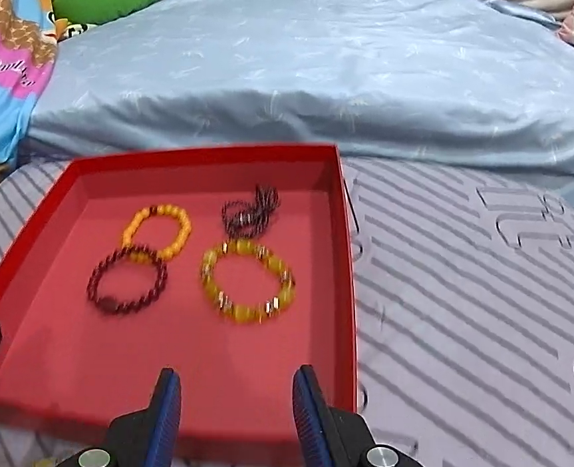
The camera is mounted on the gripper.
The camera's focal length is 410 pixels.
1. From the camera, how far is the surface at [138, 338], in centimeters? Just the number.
25.5
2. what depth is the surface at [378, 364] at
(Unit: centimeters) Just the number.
23.6
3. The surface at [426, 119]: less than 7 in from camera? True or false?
false
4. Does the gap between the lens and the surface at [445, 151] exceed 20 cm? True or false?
true
